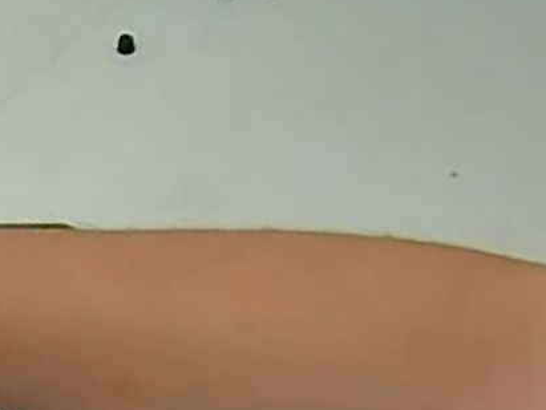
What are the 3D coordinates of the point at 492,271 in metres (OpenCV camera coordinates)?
(0.063, 0.019, 0.293)

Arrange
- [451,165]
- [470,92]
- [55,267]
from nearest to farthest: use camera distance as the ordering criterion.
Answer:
[55,267]
[451,165]
[470,92]

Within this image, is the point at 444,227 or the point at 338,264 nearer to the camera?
the point at 338,264

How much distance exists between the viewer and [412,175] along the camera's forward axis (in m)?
0.941

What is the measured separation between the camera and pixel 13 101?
901 mm

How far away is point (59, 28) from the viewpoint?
3.293ft

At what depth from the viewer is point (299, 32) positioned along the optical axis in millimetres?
1061

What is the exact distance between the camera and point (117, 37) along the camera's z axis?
955 mm

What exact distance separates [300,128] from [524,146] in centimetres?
21.1

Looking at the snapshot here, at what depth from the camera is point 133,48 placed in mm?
963

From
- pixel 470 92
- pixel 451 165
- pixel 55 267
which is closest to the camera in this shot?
pixel 55 267

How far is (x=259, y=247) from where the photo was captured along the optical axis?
0.291m

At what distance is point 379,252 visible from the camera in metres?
0.295

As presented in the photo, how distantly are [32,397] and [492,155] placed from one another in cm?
73.7

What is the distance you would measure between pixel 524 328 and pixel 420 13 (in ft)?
2.995

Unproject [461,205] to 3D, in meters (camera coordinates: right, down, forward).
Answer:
(0.181, -0.001, 0.973)

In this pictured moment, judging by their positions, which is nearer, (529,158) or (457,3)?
(529,158)

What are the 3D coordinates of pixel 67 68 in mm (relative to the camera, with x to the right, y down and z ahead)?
(-200, -133, 940)

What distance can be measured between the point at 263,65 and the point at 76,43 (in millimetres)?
195

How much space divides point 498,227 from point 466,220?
3.5cm

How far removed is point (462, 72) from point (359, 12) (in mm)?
135

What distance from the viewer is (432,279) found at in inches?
11.35

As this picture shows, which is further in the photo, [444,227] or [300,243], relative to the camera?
[444,227]
